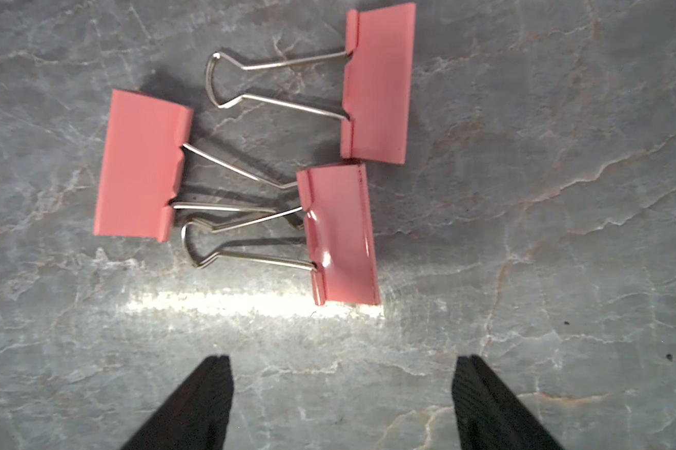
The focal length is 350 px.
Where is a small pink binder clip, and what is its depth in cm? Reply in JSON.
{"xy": [380, 29], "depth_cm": 12.1}
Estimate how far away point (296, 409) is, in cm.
15.7
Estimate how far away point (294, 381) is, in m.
0.15
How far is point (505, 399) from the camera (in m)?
0.08
